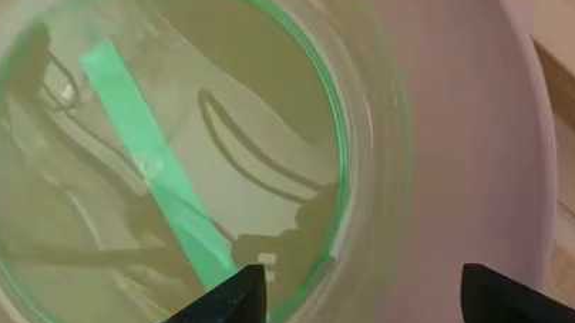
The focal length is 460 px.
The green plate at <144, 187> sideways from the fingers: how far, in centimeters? 7.1 cm left
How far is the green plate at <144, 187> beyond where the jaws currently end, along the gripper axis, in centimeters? 4.9 cm
